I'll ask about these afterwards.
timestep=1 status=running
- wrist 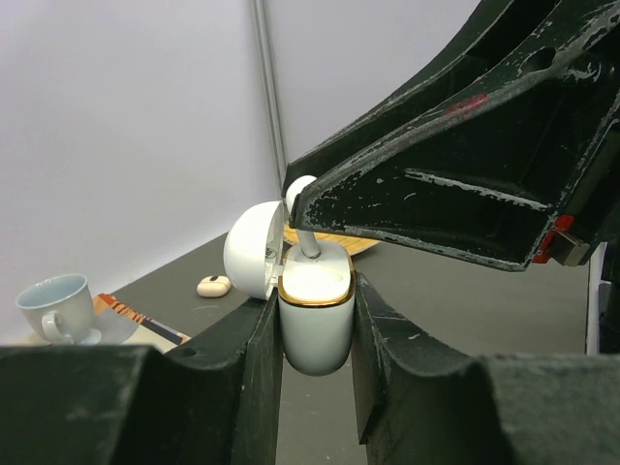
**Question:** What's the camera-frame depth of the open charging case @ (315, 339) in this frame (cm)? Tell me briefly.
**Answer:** Close to 10.5 cm.

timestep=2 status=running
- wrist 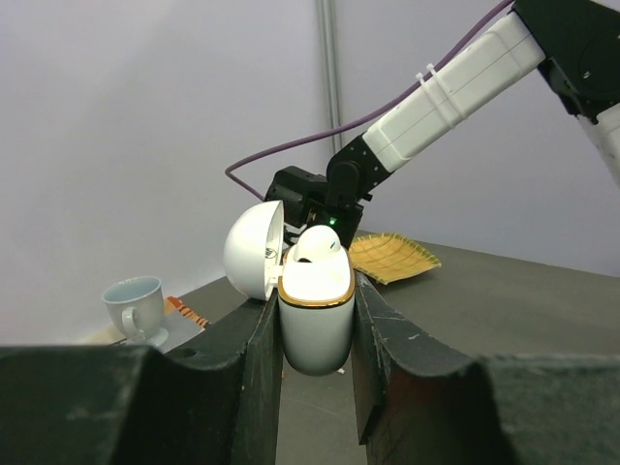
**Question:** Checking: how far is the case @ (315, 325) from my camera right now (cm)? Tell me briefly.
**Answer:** Close to 10.5 cm.

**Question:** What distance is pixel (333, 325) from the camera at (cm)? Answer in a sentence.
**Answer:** It's about 10.6 cm away.

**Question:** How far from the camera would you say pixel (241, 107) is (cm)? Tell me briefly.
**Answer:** Close to 82.3 cm.

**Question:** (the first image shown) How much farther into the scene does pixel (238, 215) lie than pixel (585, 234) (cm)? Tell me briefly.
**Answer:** Roughly 84.4 cm farther from the camera.

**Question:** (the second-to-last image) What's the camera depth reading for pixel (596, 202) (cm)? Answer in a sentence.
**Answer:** I'd say 11.9 cm.

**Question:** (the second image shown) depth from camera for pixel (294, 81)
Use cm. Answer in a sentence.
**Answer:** That's 91.9 cm.

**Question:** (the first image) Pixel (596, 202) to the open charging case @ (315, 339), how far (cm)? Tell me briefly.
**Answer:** Around 9.9 cm, point to point.

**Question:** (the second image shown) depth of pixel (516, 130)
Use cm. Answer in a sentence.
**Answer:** Its depth is about 73.2 cm.

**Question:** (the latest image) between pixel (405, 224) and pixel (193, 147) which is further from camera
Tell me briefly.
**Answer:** pixel (405, 224)

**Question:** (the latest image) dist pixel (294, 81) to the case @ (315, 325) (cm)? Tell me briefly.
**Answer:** About 90.6 cm.

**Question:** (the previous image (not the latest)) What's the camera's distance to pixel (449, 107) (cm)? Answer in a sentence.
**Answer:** Its depth is about 10.8 cm.

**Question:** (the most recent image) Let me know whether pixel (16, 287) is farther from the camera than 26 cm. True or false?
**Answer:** true

